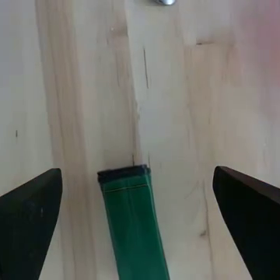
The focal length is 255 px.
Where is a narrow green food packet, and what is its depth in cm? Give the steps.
Position in the image: (133, 226)
Edges: (109, 229), (156, 221)
Span in pixels = √((156 − 109)² + (229 − 221)²) = 48 px
True span ≈ 2.6 cm
Depth = focal length × true span / span in pixels = 255 × 2.6 / 48 = 13.8 cm
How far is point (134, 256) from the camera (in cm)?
13.9
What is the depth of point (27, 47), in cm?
21.0
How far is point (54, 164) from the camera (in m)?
0.20
